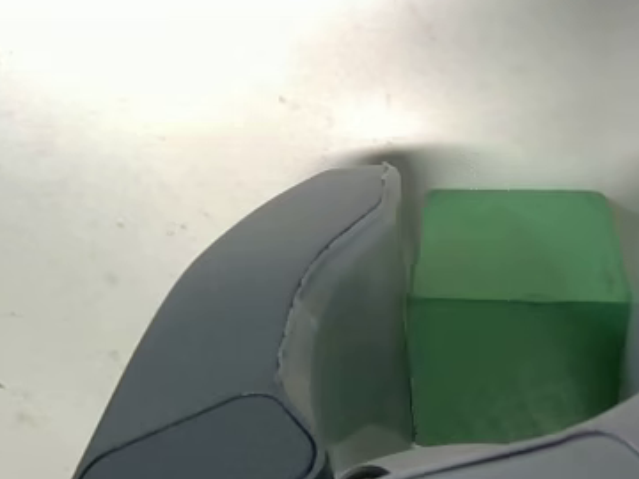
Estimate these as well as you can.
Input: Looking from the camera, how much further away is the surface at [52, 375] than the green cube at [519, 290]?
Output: 9.4 centimeters.
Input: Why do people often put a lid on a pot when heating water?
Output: A lid keeps heat in, so the water boils sooner.
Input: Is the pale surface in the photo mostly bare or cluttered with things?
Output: Mostly bare
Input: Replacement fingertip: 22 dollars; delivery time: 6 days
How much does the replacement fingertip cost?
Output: The replacement fingertip costs 22 dollars.
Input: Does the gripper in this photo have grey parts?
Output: Yes, it does
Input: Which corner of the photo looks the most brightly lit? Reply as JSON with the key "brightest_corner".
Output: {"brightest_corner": "top left"}
